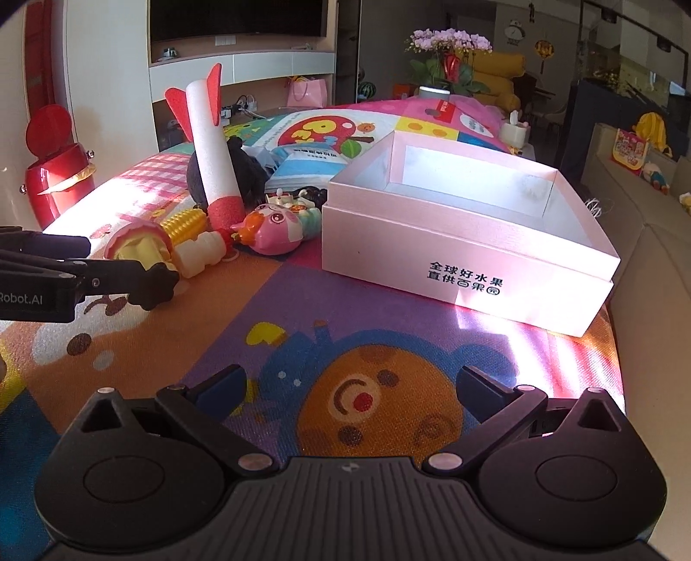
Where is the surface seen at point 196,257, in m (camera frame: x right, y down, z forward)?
(-0.112, -0.024, 0.215)

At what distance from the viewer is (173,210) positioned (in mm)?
309

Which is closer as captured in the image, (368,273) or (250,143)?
(368,273)

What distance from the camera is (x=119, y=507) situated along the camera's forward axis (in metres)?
0.03

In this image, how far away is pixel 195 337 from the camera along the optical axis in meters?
0.18

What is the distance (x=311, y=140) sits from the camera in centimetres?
45.0

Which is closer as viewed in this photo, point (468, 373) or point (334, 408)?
point (468, 373)

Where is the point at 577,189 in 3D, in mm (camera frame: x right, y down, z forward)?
(1284, -571, 1424)

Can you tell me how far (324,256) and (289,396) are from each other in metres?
0.11

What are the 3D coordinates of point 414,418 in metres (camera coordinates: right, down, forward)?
(0.031, 0.063, 0.147)

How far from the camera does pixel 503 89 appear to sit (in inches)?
74.60

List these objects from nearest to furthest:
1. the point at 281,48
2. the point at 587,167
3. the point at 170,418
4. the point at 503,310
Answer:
the point at 170,418 → the point at 503,310 → the point at 587,167 → the point at 281,48

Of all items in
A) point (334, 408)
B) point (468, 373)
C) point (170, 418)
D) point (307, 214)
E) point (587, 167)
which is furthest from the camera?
point (587, 167)

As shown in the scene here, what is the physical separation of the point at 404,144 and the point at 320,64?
2.46 meters

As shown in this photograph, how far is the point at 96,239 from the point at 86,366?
188mm

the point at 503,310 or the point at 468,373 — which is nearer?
the point at 468,373

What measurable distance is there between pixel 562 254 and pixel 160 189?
1.419 feet

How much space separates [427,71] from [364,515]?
1.61 metres

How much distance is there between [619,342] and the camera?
0.78m

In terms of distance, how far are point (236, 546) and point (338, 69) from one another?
124.00 inches

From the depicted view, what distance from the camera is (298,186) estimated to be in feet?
0.97

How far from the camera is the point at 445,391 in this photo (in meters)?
0.16

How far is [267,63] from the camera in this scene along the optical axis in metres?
1.71
